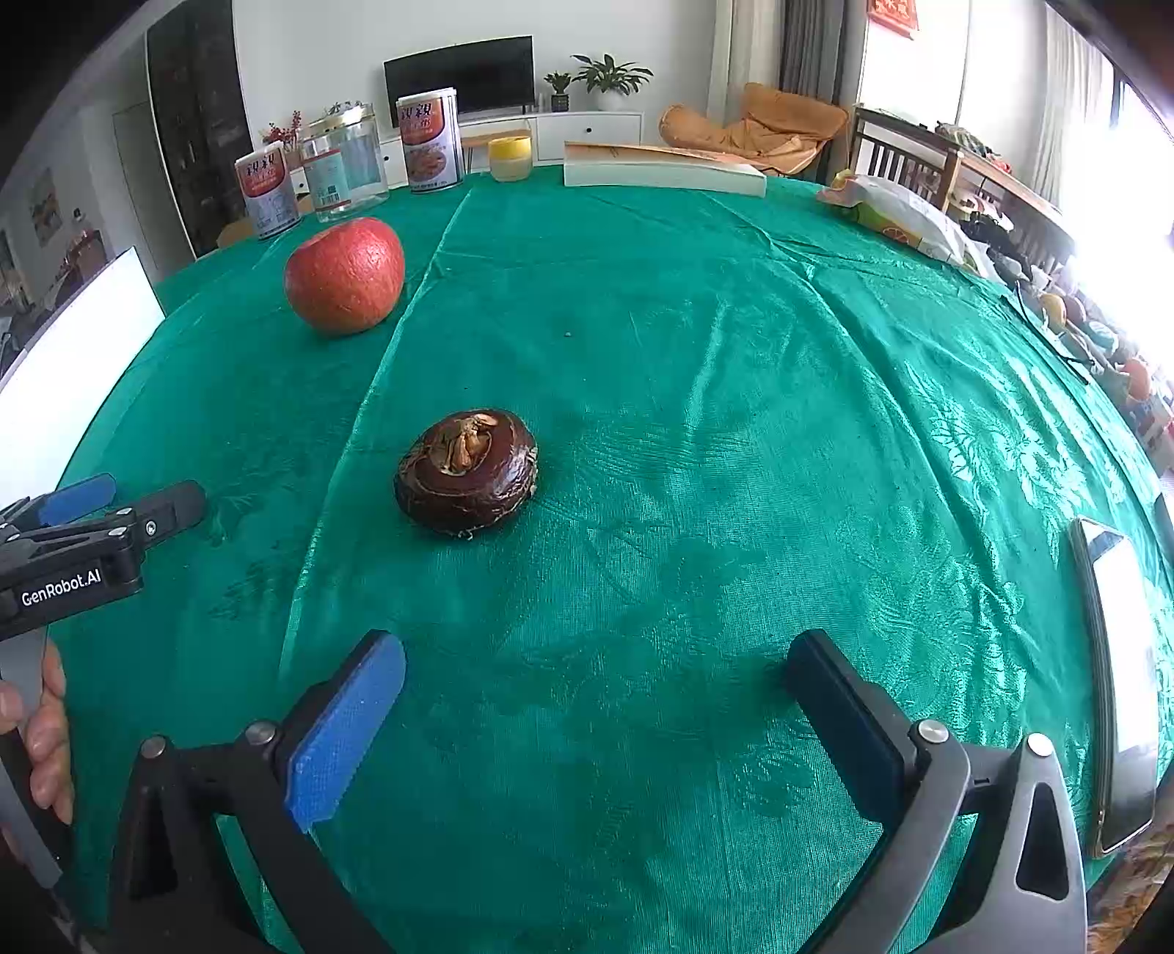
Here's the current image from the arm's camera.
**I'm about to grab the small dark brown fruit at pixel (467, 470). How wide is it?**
Somewhere near 45 millimetres.

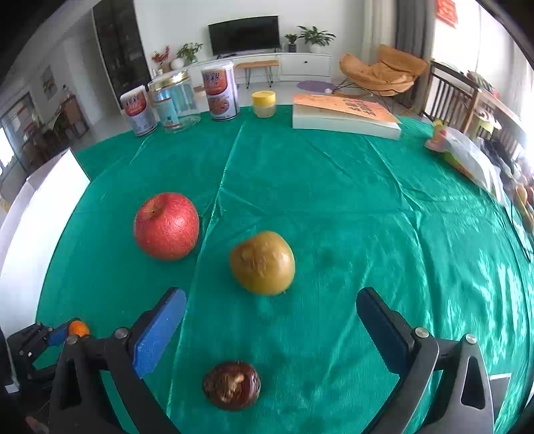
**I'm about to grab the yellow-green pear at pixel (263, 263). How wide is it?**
Somewhere near 49 millimetres.

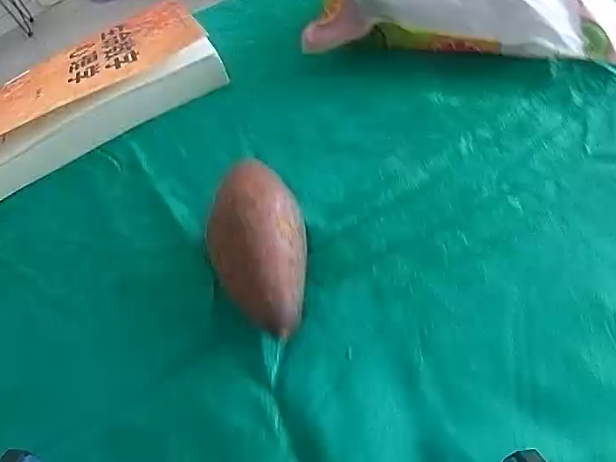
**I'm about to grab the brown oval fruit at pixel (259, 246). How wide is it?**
Somewhere near 41 millimetres.

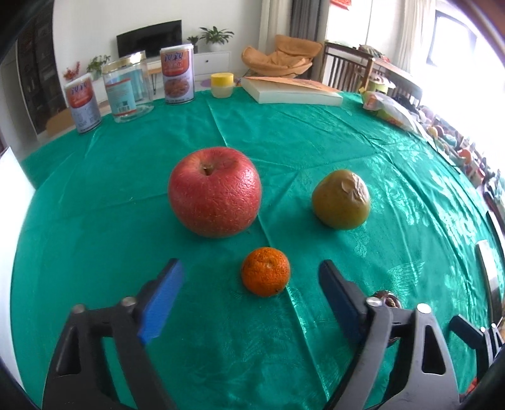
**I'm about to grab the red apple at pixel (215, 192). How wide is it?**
Somewhere near 60 millimetres.

